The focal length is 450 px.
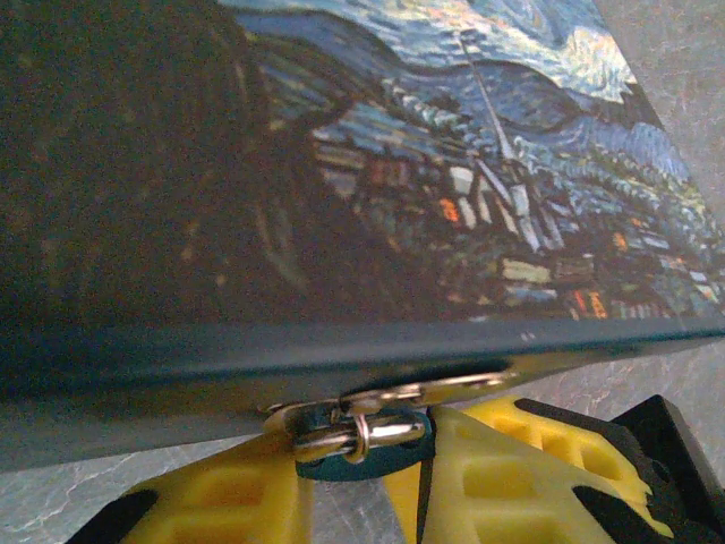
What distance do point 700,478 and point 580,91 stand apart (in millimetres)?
120

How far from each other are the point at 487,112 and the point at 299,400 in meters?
0.054

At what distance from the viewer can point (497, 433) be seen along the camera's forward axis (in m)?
0.081

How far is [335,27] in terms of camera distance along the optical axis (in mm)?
65

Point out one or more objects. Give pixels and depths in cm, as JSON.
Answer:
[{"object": "very small padlock", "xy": [360, 445], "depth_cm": 6.6}]

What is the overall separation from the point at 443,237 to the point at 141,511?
0.179 ft

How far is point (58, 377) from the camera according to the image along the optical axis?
0.036 m

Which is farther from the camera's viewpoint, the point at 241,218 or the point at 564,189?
the point at 564,189

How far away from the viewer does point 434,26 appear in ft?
0.247

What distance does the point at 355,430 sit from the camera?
2.59 inches

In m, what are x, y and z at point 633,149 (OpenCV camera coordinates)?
(0.056, -0.025, 0.089)

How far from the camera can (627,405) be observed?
30.7cm

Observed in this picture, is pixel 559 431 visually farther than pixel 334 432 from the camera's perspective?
Yes

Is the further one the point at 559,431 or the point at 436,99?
the point at 559,431

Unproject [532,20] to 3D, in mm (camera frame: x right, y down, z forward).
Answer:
(37, -52, 92)

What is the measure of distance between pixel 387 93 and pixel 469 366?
4.0 cm

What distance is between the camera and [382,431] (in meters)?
0.067

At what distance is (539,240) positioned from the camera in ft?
0.213
